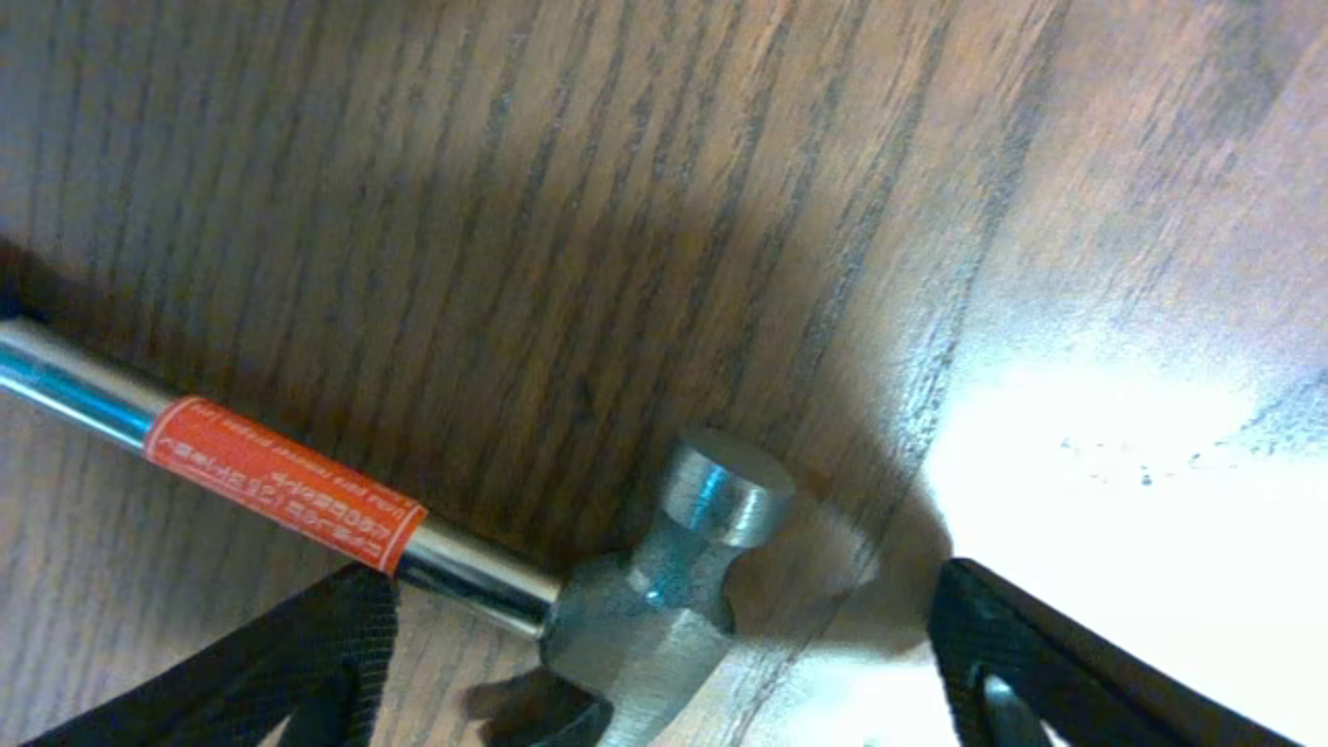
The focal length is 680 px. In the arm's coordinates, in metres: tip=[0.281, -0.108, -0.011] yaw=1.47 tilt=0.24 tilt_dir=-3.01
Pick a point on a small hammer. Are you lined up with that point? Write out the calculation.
Small hammer: at (629, 623)
Spot straight below the gripper: (656, 617)
Error right in the picture ≈ -0.002 m
Error up in the picture ≈ 0.005 m
Picture right, in the arm's axes = (cos(yaw), sin(yaw)) = (cos(1.47), sin(1.47)) = (0.101, 0.995)
Picture up, in the arm's axes = (-sin(yaw), cos(yaw)) = (-0.995, 0.101)
Move = error right × picture right + error up × picture up = -0.002 × (0.101, 0.995) + 0.005 × (-0.995, 0.101) = (-0.005, -0.001) m
Goal = tip + move = (0.281, -0.108) + (-0.005, -0.001) = (0.276, -0.109) m
Distance to move = √((-0.005)² + (-0.001)²) = 0.005 m
Lined up (within 0.02 m)? 0.005 < 0.02, so yes
